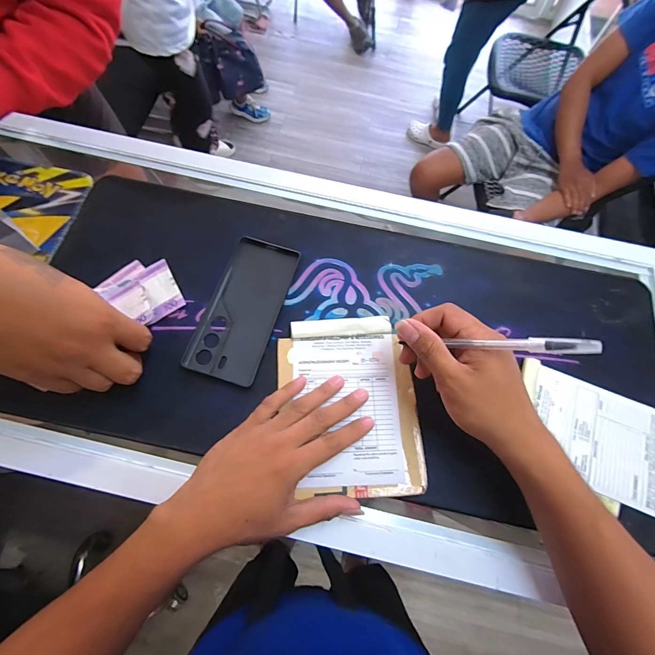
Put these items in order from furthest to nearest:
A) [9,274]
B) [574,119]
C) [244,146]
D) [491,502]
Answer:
[244,146] → [574,119] → [491,502] → [9,274]

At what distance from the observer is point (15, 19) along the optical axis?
46.4 centimetres

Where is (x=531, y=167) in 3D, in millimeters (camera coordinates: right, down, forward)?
(685, -537, 1143)

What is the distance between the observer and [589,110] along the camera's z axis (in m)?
1.02

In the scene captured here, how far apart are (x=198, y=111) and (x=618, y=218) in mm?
1674

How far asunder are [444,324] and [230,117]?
2010 millimetres

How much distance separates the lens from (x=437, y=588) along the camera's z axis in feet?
3.85

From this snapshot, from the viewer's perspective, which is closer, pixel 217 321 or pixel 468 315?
pixel 468 315

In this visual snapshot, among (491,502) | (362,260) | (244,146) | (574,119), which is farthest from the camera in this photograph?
(244,146)

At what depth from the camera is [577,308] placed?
0.39 m

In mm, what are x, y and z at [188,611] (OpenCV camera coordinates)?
(-439, 894, 1074)

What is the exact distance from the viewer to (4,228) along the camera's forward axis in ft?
1.15

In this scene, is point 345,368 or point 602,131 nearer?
point 345,368

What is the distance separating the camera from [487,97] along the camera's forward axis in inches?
66.80

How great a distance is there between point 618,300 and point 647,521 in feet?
0.77

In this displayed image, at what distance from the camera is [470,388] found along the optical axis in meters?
0.27

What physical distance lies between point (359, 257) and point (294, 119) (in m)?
1.82

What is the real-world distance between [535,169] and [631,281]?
0.93 meters

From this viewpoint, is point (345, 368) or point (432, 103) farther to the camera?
point (432, 103)

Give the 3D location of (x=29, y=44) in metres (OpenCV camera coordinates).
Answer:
(-0.398, -0.378, 0.455)

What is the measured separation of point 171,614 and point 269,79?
2433mm

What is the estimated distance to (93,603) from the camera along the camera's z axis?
24.5cm

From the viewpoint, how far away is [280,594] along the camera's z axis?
1.613 feet
